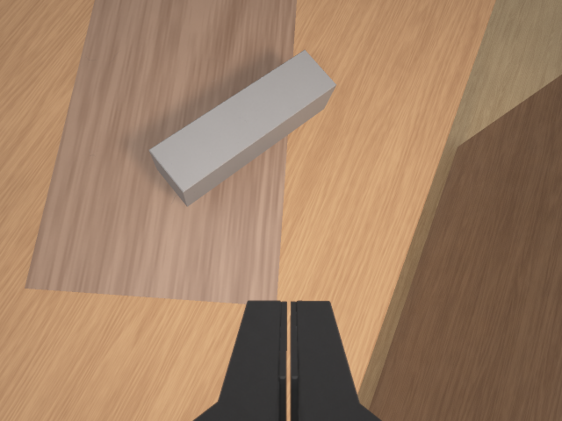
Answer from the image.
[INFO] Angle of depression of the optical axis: 72°
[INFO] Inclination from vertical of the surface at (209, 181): 0°
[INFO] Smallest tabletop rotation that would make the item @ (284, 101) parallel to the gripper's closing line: 41°
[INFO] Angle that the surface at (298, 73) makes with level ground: 0°
